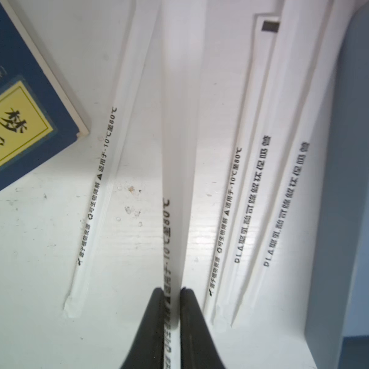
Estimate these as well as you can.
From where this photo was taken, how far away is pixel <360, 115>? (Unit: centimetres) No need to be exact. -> 12 centimetres
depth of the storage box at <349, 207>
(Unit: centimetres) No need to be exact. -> 13 centimetres
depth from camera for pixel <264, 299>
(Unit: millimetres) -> 178 millimetres
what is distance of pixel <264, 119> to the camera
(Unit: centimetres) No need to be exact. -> 14 centimetres
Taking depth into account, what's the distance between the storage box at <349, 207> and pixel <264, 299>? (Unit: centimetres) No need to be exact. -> 10 centimetres
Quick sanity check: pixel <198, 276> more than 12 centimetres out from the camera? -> yes
